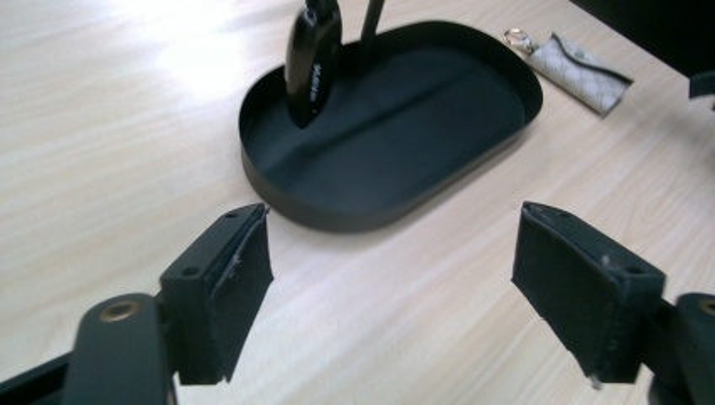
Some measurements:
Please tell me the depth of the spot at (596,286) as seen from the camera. Roughly 7.1 cm from the viewpoint.
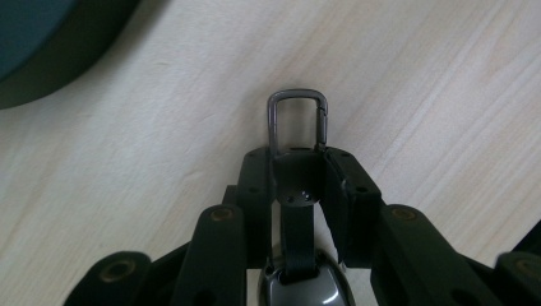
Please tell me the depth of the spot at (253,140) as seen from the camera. Roughly 11.1 cm from the viewpoint.
